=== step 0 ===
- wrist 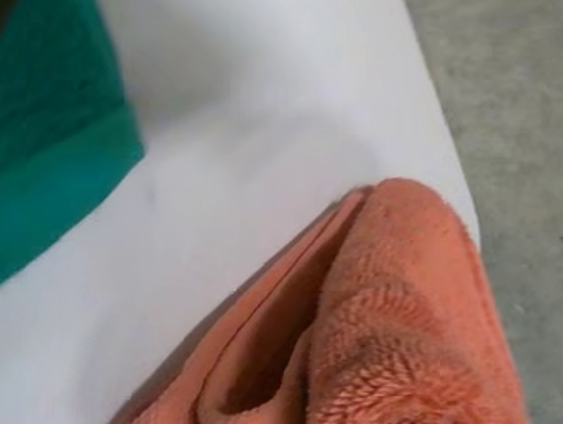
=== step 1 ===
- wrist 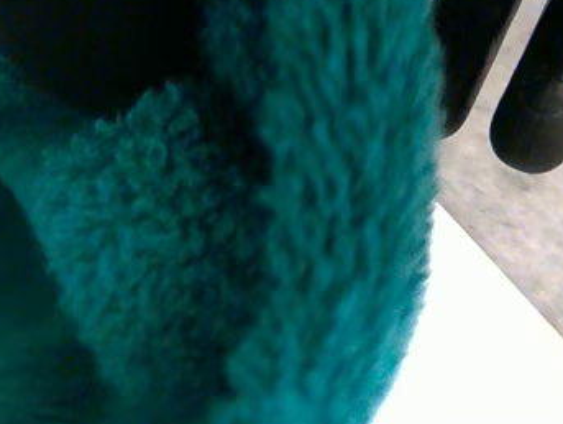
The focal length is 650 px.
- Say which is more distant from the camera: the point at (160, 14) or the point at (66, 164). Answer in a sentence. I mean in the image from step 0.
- Between the point at (160, 14) and the point at (66, 164), the one lying at greater depth is the point at (160, 14).
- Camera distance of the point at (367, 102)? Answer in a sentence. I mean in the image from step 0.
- In camera coordinates, the point at (367, 102) has a depth of 39 centimetres.
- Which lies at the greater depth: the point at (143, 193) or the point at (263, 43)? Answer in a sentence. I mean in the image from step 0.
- For the point at (143, 193) versus the point at (263, 43), the deeper object is the point at (263, 43).
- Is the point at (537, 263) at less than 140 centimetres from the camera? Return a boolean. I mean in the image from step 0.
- True
